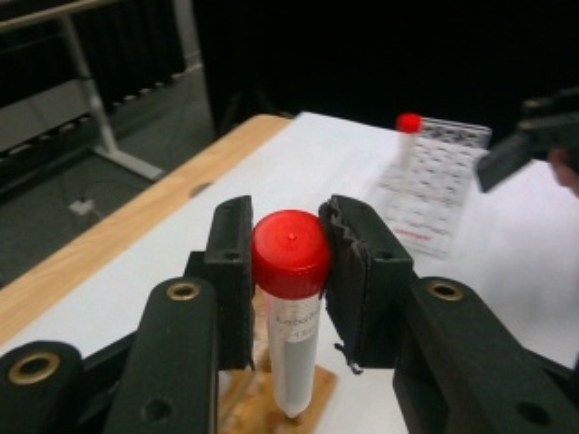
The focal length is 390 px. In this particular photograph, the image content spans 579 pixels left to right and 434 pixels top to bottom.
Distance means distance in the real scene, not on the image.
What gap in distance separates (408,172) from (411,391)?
36.6 centimetres

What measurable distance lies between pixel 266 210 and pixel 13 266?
4.098 feet

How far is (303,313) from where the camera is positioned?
94mm

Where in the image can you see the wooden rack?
(272, 409)

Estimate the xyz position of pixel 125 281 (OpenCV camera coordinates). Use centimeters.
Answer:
(-17.4, 6.8, 40.2)

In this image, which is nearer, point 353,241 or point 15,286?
point 353,241

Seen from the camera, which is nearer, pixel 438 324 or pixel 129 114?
pixel 438 324

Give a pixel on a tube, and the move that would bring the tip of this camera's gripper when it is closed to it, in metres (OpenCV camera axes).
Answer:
(292, 317), offset (0.002, 0.016, -0.020)

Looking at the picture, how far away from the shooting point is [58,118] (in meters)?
1.613

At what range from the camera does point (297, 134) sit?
635 millimetres

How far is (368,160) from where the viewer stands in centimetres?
56.8

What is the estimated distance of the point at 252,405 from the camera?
286 millimetres

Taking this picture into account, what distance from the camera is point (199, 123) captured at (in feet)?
6.791

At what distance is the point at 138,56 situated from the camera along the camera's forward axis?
7.500ft

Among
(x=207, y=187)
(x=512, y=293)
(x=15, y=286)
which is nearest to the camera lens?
(x=512, y=293)

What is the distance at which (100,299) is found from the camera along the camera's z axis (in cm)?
38.4

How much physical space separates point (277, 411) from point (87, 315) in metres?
0.212

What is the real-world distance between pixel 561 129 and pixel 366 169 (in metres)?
0.301

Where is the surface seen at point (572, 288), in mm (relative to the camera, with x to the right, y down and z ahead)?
(257, 65, 382)
